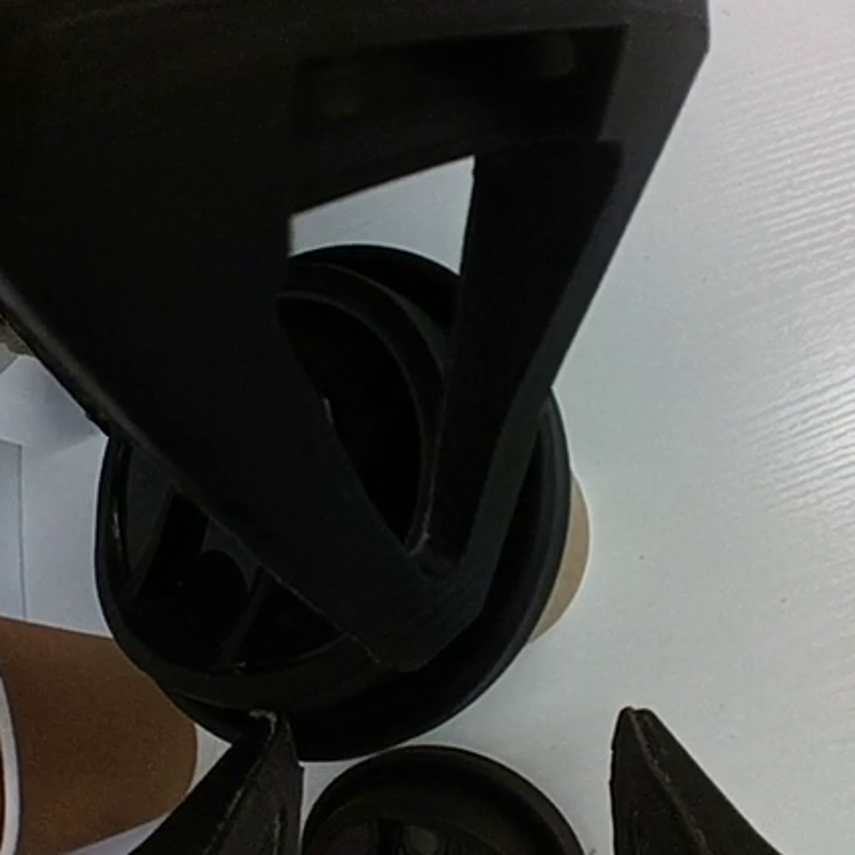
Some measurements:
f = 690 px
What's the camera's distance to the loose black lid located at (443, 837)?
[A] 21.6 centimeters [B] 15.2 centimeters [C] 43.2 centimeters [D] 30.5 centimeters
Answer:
[B] 15.2 centimeters
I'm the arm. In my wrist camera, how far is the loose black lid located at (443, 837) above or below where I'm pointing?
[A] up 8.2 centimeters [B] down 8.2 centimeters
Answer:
[B] down 8.2 centimeters
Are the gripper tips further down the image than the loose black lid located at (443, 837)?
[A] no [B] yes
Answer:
[A] no
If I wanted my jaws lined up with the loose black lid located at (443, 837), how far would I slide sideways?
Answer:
Left 0.4 centimeters.
